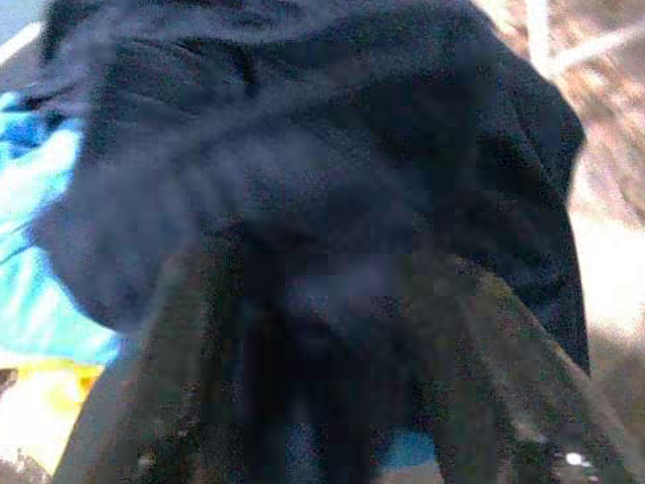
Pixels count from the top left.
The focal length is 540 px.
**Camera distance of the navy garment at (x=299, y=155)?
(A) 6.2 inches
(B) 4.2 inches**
(B) 4.2 inches

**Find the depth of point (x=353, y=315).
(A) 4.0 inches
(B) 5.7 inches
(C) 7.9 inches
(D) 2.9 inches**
(A) 4.0 inches

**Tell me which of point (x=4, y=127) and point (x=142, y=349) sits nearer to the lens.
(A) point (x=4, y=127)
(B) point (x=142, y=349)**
(B) point (x=142, y=349)

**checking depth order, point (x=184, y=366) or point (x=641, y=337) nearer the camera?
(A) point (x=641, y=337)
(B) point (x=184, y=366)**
(B) point (x=184, y=366)

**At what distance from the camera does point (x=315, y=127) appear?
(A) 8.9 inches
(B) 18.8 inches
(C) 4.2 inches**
(C) 4.2 inches

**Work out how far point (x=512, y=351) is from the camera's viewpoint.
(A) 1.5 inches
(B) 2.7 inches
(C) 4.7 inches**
(B) 2.7 inches

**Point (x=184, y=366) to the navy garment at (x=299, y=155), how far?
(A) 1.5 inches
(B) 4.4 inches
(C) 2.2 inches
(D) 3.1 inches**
(C) 2.2 inches

